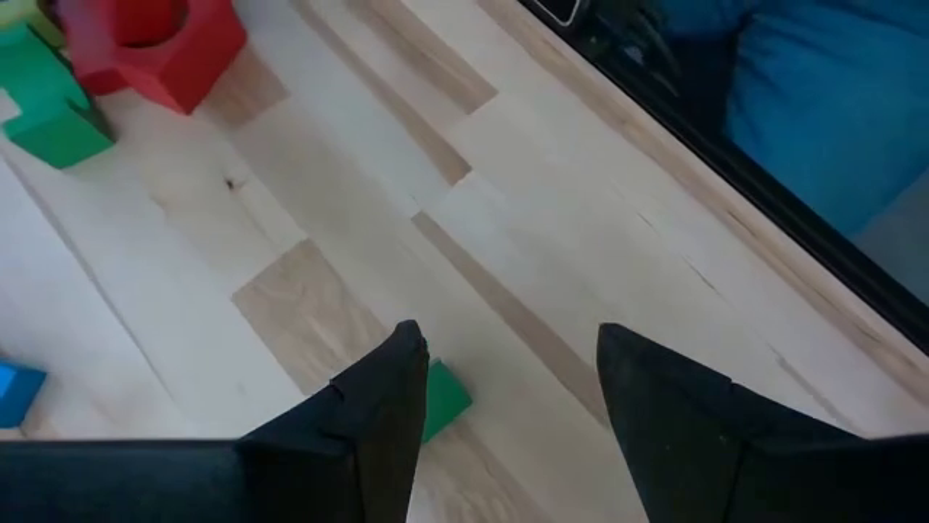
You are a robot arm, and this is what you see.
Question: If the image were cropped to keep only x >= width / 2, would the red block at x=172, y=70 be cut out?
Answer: yes

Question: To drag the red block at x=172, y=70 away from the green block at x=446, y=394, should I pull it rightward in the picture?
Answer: no

